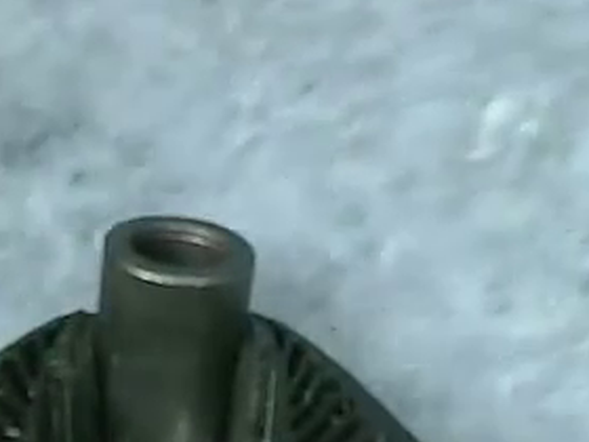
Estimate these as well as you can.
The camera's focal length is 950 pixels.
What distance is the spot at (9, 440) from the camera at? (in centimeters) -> It's roughly 9.9 cm from the lens.
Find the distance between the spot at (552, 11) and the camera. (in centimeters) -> Roughly 12.8 cm.
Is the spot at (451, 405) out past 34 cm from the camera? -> no
